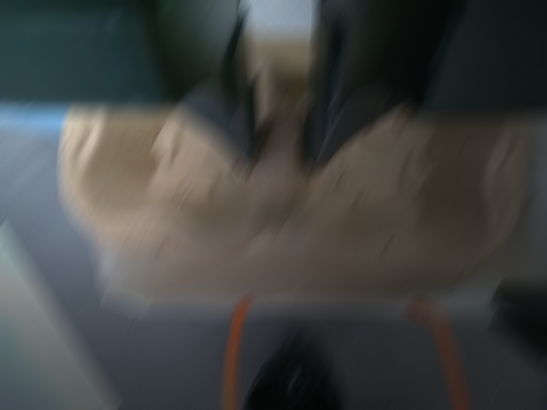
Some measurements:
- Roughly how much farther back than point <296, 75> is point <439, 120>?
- 4.0 cm
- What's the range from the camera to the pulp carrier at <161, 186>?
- 17.5 cm
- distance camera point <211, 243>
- 14.2 cm
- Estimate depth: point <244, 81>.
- 8.4 cm
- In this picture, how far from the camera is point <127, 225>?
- 14.7 cm
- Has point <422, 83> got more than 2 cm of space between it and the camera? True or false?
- True
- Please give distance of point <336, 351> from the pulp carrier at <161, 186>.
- 32.8 cm
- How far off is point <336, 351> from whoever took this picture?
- 40.6 cm
